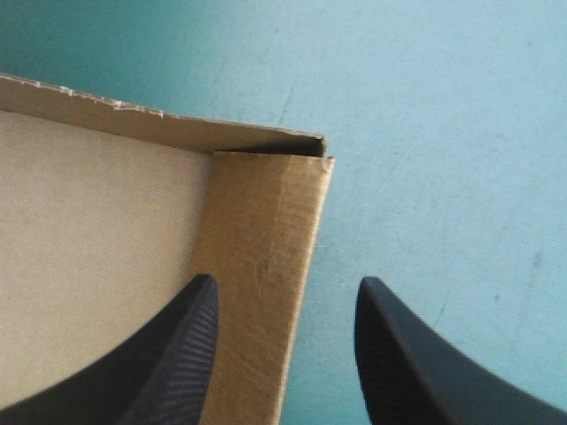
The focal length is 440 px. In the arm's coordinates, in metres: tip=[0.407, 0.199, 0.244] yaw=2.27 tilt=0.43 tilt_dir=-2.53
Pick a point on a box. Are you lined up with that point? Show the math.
Box: at (266, 229)
Where the gripper would land: (278, 277)
Error right in the image: about -0.005 m
Error up in the image: about 0.020 m
Image right, in the arm's axes = (cos(yaw), sin(yaw)) = (cos(2.27), sin(2.27)) = (-0.644, 0.765)
Image up, in the arm's axes = (-sin(yaw), cos(yaw)) = (-0.765, -0.644)
Move = error right * image right + error up * image up = -0.005 * (-0.644, 0.765) + 0.020 * (-0.765, -0.644) = (-0.012, -0.017) m
Goal = tip + move = (0.407, 0.199) + (-0.012, -0.017) = (0.395, 0.182) m
Distance to move = sqrt((-0.012)^2 + (-0.017)^2) = 0.021 m
Lined up (within 0.02 m)? 0.021 >= 0.02, so no
